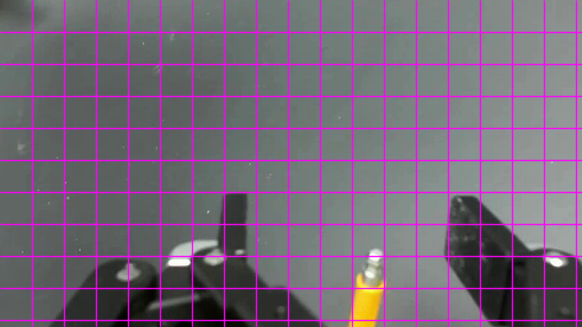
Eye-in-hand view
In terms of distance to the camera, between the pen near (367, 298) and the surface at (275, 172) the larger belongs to the surface at (275, 172).
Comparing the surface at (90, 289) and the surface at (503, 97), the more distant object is the surface at (503, 97).
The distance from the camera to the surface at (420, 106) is 309 millimeters.
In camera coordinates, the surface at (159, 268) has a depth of 323 millimeters.
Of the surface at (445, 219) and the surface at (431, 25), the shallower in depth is the surface at (445, 219).
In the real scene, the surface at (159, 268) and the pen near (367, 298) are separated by 196 millimeters, point to point.
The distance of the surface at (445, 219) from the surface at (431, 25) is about 119 millimeters.
